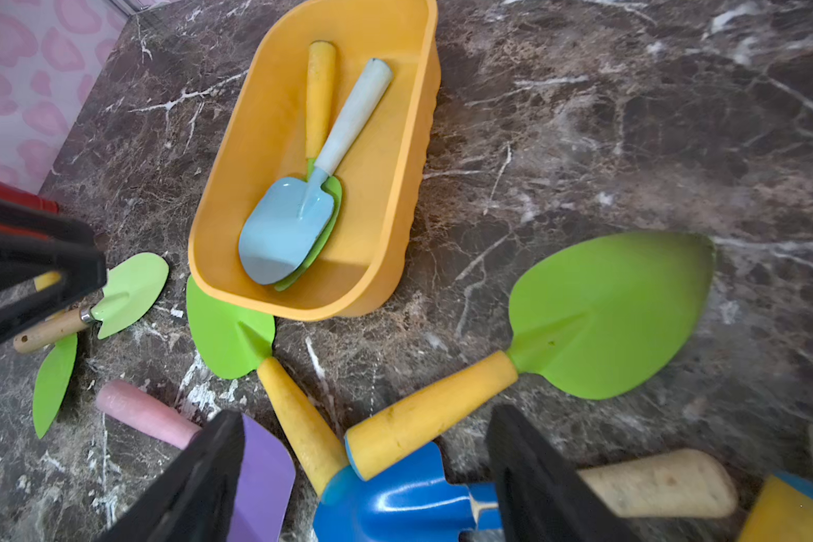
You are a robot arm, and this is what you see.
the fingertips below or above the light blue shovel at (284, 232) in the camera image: below
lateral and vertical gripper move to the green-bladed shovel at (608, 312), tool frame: right: 5.3 in / down: 1.3 in
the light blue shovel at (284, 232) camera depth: 11.1 in
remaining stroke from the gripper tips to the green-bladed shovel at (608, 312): 3.6 in
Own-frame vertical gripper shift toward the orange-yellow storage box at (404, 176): up
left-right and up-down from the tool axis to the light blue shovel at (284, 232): left: 2.4 in / down: 1.5 in
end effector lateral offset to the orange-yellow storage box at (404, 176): right: 1.0 in
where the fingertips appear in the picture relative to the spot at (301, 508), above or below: above
